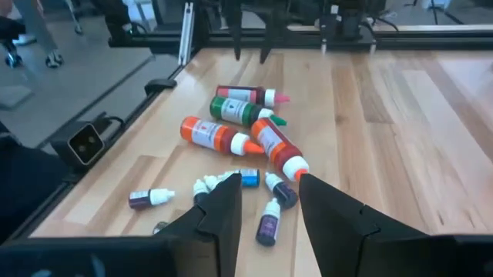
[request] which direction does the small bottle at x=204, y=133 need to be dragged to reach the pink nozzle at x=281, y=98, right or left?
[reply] Right
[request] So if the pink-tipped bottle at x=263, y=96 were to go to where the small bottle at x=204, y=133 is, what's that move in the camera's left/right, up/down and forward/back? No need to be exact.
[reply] Left by 0.08 metres, down by 0.06 metres, back by 0.07 metres
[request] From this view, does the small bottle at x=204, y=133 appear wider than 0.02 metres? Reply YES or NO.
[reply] YES
